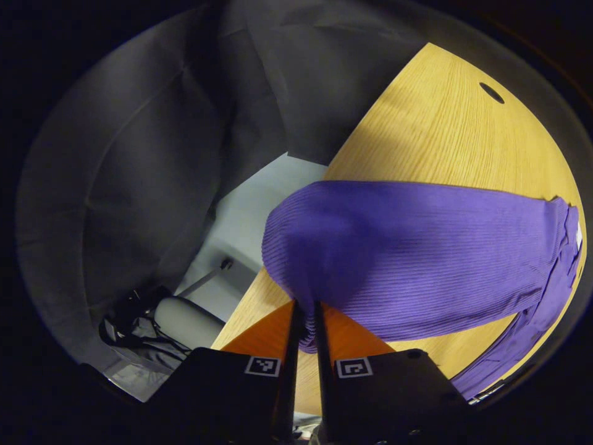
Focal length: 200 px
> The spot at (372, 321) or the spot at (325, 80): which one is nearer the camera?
The spot at (372, 321)
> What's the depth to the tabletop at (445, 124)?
5.3 in
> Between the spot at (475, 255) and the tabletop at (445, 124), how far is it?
5.9 in
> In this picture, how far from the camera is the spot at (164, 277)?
25.2 in
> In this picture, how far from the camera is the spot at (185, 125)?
13.8 in
